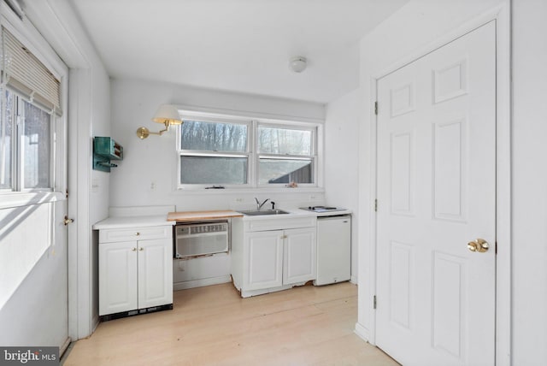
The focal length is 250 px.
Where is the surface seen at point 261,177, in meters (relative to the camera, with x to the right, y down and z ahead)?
(-0.18, -0.08, 3.61)

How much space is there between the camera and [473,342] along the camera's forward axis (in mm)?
1345

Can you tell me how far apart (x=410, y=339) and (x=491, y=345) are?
514mm

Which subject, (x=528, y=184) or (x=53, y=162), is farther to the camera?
(x=53, y=162)

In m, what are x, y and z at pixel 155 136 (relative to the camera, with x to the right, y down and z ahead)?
(-1.40, -0.55, 3.00)

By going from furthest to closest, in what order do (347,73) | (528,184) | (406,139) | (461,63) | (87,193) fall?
1. (347,73)
2. (87,193)
3. (406,139)
4. (461,63)
5. (528,184)

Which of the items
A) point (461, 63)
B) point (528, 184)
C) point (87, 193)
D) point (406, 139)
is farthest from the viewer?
point (87, 193)

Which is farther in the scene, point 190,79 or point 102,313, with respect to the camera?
point 190,79

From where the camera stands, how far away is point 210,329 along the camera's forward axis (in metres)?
2.20

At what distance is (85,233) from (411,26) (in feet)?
9.38

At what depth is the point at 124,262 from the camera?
7.54 ft

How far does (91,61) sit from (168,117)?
767 millimetres

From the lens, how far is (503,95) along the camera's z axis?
1209mm

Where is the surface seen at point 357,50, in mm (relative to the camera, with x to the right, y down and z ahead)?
(751, -1178, 2264)

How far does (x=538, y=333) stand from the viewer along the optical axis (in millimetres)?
1103

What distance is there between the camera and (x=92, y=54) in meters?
2.13

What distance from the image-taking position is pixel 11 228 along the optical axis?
1.31m

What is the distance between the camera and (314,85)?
3.08 m

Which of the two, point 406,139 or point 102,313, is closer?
point 406,139

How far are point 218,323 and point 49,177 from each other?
5.86ft

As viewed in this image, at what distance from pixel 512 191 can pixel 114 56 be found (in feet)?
10.1

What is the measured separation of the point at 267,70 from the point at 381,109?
1309mm

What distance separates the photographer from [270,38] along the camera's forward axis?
2076 mm
